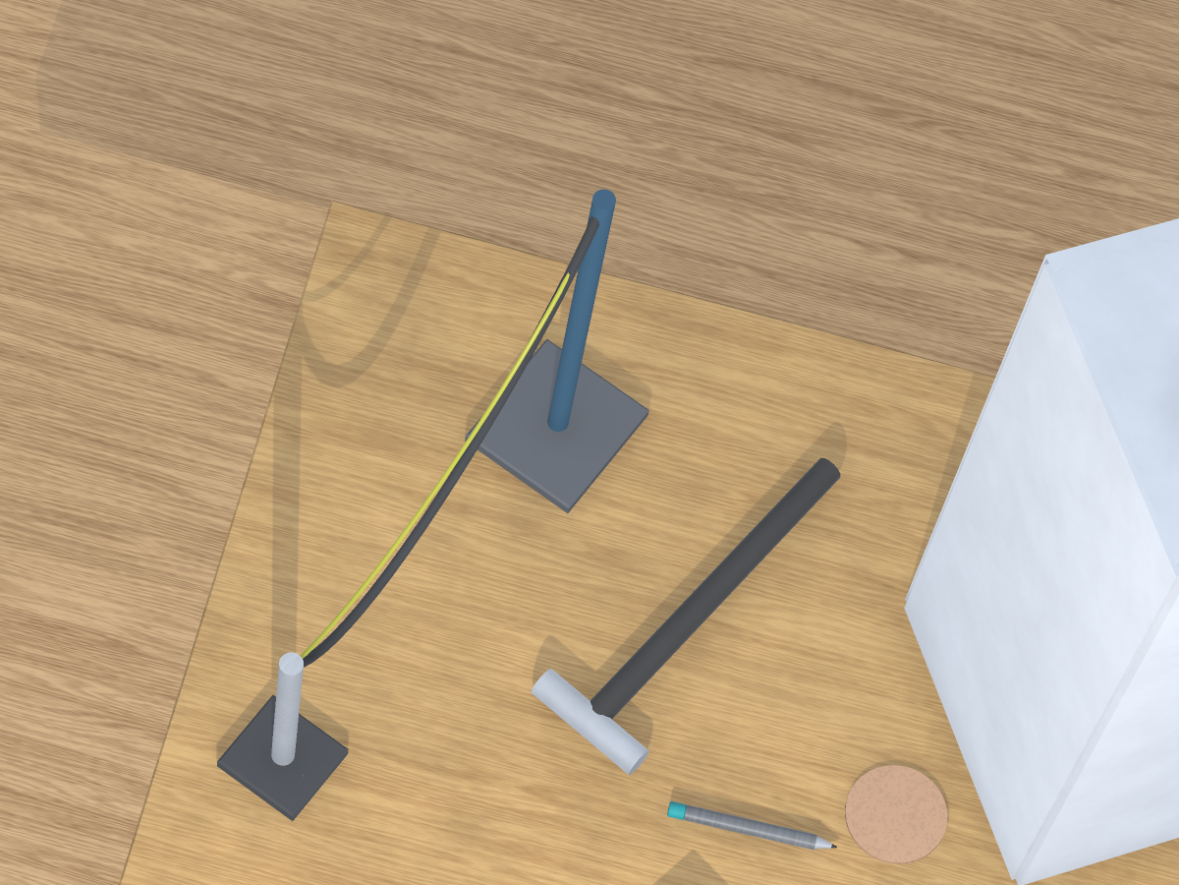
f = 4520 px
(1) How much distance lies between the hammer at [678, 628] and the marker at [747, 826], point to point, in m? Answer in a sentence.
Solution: Taking depth into account, the hammer at [678, 628] and the marker at [747, 826] are 0.18m apart.
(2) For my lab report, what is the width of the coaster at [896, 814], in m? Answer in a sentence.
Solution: For the coaster at [896, 814], the width is 0.09m.
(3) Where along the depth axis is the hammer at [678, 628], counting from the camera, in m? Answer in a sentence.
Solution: The depth at the hammer at [678, 628] is 3.88m.
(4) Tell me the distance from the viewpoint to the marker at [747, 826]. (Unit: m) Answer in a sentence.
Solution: The range from the camera to the marker at [747, 826] is 3.82m.
